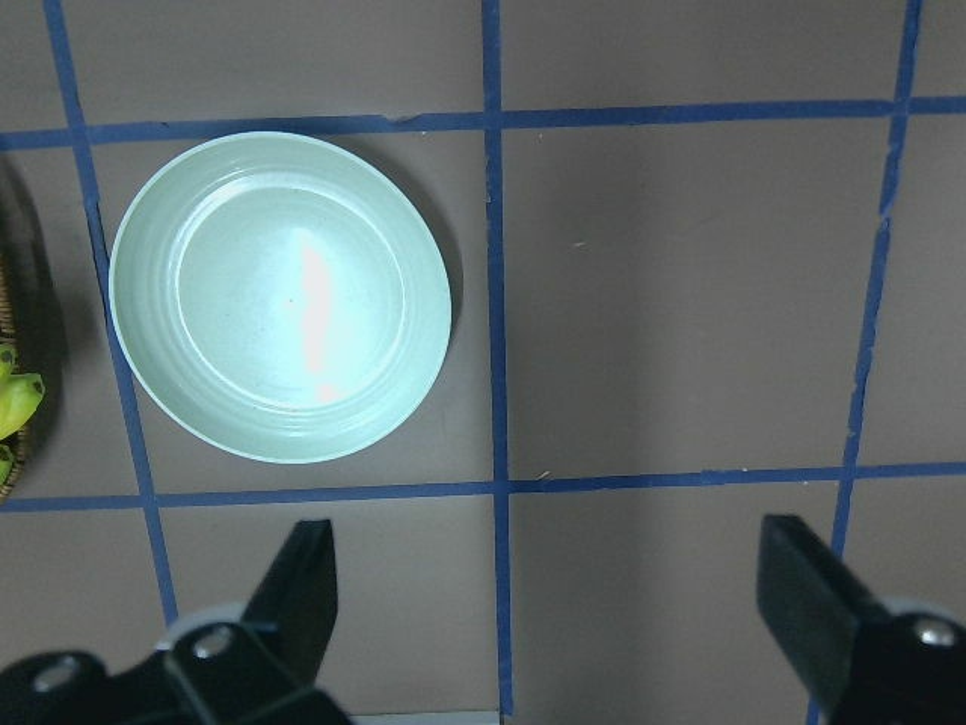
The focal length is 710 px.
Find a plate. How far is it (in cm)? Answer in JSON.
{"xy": [279, 287], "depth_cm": 43.3}
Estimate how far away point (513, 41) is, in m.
0.399
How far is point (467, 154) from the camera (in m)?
0.417
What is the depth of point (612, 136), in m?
0.415
